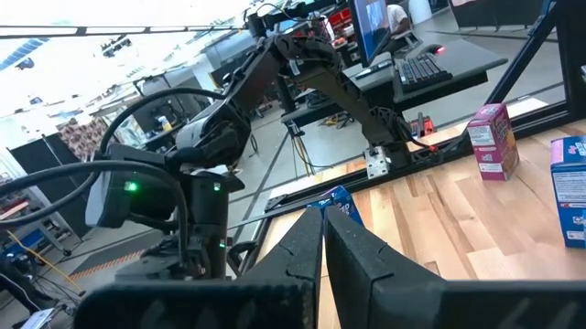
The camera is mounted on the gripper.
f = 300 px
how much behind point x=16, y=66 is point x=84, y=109 Point x=84, y=109 is farther by 0.73 m.
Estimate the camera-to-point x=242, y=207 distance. Roughly 3.29 m.
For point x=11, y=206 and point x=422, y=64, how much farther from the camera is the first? Point x=11, y=206 is farther by 3.03 m.
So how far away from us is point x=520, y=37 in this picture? 4.46 m.
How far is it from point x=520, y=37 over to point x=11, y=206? Approximately 7.92 m.
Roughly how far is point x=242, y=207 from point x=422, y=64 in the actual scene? 2.52 m or so.
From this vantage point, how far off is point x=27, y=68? That's 4.57 m.
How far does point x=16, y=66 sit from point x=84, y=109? It comes to 1.03 m.
